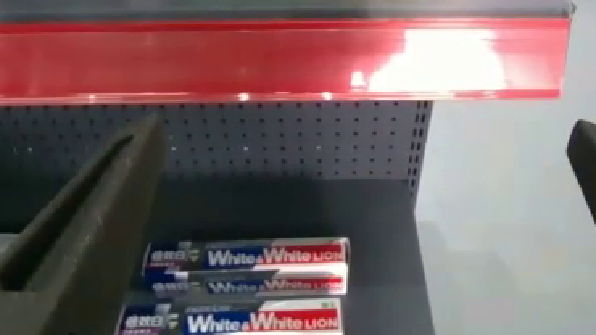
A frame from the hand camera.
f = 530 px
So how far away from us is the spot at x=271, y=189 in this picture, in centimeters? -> 70.7 cm, roughly.
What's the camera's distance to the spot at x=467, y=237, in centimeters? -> It's 118.7 cm away.
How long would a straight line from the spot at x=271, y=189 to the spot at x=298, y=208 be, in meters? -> roughly 0.050 m
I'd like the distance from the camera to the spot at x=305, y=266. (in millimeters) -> Maybe 587 mm.
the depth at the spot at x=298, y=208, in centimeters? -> It's about 68.2 cm away.
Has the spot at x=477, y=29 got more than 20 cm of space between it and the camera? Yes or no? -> Yes
